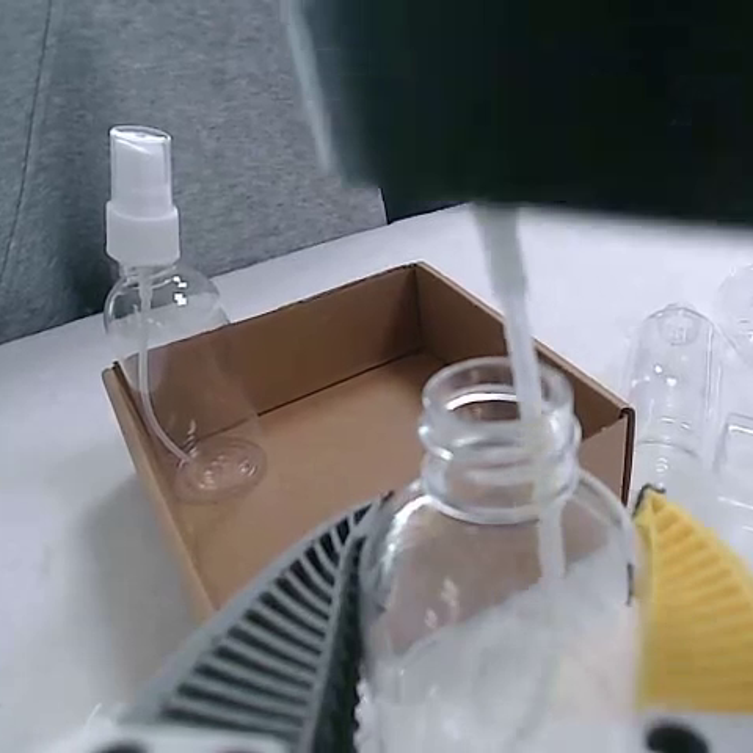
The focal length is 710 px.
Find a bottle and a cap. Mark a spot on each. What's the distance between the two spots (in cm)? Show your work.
Bottle: at (200, 414), depth ~ 29.6 cm
Cap: at (143, 220), depth ~ 23.9 cm
Difference in the image plane ~ 6.8 cm
Depth difference = 29.6 - 23.9 = 5.7 cm
Distance = sqrt(difference in the image plane**2 + depth difference**2) = sqrt(6.8**2 + 5.7**2) = 8.9 cm
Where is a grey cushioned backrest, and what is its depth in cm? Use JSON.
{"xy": [60, 69], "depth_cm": 38.6}
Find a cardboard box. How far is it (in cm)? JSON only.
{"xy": [331, 367], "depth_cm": 35.4}
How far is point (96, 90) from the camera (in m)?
0.398
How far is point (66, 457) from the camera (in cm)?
33.6
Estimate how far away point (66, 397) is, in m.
0.377
